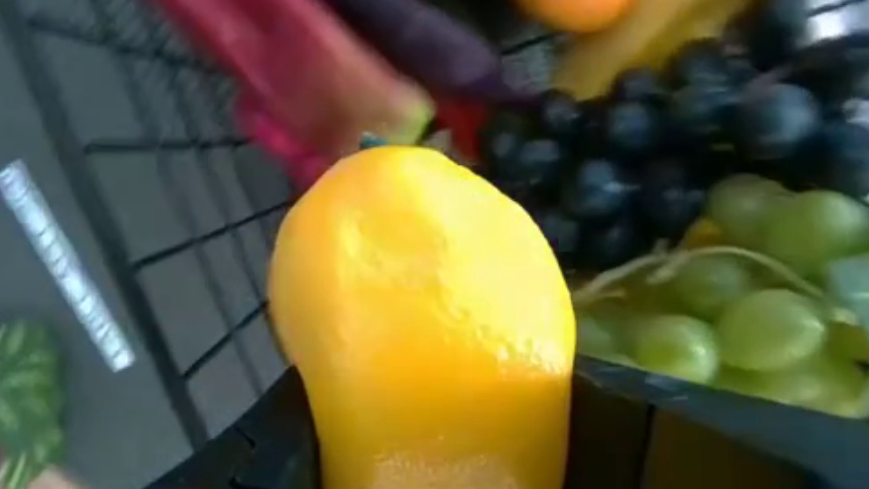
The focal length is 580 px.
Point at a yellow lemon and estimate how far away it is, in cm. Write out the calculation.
Pixel: (422, 346)
Endpoints: (308, 398), (574, 323)
Size in pixels = √((574 − 308)² + (398 − 323)²) = 276 px
Real size ≈ 4.1 cm
Distance = focal length × real size ÷ size in pixels = 580 × 4.1 ÷ 276 = 8.6 cm
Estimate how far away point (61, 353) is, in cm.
25.6
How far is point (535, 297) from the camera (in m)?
0.083
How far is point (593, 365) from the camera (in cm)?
8.7
